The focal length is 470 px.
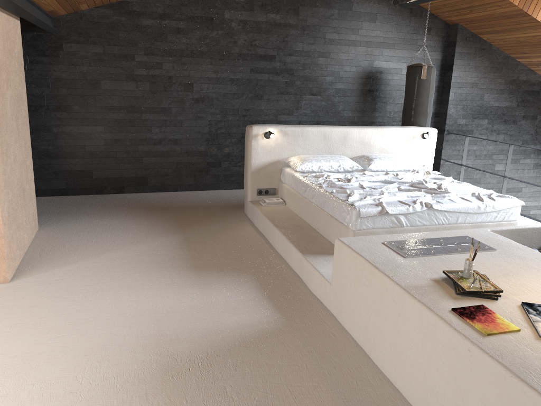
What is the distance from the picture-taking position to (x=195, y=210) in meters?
6.00

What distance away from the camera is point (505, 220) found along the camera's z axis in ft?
14.6

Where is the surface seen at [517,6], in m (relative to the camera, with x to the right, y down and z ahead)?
(3.23, -2.55, 6.12)

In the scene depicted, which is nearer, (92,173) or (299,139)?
(299,139)

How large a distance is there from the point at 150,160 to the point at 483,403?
555cm

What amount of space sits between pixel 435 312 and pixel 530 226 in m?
2.02

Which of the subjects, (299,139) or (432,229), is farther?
(299,139)

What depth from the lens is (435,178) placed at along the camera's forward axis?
5.31 metres

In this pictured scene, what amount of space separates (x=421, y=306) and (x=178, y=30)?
5283mm

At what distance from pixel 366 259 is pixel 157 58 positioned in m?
4.63

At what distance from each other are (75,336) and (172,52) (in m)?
4.45

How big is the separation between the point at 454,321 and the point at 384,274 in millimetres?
573

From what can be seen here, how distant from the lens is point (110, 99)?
629cm

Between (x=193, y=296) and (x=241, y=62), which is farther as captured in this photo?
(x=241, y=62)

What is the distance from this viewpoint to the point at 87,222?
5.34 m

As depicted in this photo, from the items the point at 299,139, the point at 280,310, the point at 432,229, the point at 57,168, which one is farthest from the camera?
the point at 57,168

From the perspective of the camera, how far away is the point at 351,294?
10.3 ft

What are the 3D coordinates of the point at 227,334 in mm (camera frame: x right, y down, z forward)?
(-287, 884, 3119)

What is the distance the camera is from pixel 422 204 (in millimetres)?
4158

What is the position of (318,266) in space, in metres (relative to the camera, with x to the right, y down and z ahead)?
(0.39, 0.52, 3.79)

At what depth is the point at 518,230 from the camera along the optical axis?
3.77 meters

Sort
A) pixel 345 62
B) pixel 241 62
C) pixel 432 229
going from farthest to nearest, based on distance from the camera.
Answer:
pixel 345 62 > pixel 241 62 > pixel 432 229

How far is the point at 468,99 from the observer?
309 inches
